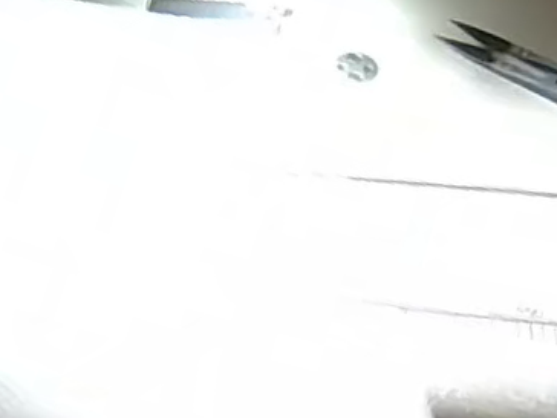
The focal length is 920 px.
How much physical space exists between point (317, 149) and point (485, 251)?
90 mm

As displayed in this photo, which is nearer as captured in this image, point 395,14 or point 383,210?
point 383,210

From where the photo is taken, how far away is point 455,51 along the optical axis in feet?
1.539

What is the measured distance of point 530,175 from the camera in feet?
1.408

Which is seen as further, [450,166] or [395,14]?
[395,14]

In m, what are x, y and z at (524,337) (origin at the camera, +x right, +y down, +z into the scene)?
(0.097, 0.051, 0.376)

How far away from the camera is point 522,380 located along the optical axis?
0.368 meters

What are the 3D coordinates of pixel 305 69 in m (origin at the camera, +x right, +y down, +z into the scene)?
(0.013, -0.069, 0.458)

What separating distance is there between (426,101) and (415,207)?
61 millimetres

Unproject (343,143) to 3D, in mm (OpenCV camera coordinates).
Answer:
(31, -31, 441)

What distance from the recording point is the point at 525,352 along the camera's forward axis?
0.373 m

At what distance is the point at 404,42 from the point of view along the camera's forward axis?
1.546 ft

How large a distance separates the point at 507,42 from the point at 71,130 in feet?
0.738

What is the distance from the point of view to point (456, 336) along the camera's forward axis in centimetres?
37.5

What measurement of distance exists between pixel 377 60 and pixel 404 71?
0.015 metres

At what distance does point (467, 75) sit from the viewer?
0.461 m

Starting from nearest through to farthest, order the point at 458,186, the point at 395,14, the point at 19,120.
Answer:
the point at 19,120, the point at 458,186, the point at 395,14

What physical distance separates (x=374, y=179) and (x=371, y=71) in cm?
6.3

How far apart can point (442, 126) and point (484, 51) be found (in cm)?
5.1

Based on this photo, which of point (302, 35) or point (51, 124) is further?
point (302, 35)

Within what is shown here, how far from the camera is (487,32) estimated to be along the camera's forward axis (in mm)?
478

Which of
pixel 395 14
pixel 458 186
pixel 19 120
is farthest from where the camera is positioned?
pixel 395 14

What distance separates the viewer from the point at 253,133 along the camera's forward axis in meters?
0.433
